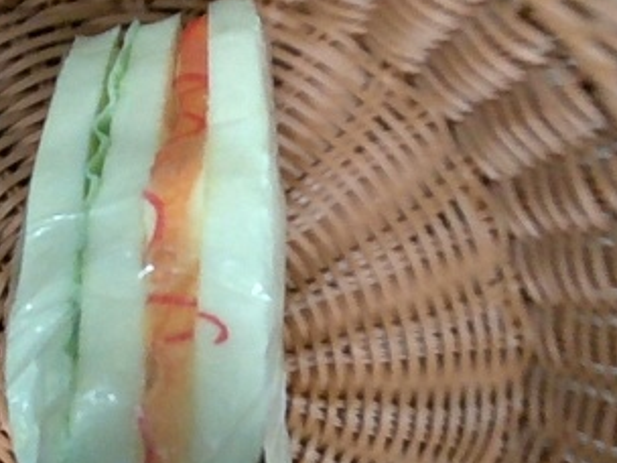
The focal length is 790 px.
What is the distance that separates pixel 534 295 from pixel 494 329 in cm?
1.5

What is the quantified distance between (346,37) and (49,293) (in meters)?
0.108

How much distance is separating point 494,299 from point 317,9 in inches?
3.65

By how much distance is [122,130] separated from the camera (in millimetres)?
163

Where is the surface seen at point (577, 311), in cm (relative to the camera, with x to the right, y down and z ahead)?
(6.8, 2.1, 21.3)

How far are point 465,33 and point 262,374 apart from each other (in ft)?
0.310

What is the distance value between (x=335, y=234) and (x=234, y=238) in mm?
71

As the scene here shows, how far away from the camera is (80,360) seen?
139mm

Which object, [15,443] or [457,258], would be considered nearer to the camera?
[15,443]

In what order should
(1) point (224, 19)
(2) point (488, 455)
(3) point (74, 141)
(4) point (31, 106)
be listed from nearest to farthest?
(3) point (74, 141)
(1) point (224, 19)
(4) point (31, 106)
(2) point (488, 455)

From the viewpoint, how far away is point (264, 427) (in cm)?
14.1

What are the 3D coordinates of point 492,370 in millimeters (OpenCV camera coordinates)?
(51, 39, 230)

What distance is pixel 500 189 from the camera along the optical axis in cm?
21.7

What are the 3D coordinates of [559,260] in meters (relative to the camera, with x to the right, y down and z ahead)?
(0.063, 0.007, 0.211)

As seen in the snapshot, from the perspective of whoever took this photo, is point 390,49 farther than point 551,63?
Yes

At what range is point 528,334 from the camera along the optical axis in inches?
8.97

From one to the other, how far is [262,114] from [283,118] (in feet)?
0.141

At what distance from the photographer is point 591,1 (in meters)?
0.170

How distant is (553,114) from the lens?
188 mm

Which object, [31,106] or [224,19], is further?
[31,106]

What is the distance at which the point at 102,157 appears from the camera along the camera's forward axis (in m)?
0.160

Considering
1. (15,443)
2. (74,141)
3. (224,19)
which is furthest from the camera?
(224,19)

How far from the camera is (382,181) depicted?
0.713 feet
